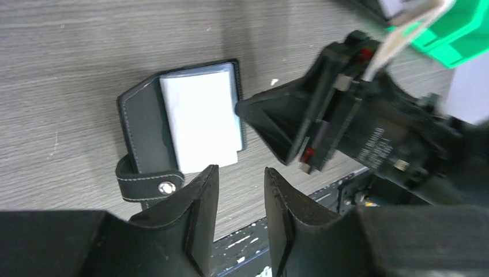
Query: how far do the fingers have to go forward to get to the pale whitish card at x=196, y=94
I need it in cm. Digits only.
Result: 9.3
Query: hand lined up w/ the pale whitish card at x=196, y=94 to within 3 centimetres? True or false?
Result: False.
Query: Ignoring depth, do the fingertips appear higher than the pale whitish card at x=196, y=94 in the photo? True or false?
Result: False.
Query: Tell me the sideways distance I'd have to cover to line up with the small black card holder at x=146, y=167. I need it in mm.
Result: left 90
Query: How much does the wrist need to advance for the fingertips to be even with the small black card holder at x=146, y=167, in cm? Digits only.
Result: 5.0
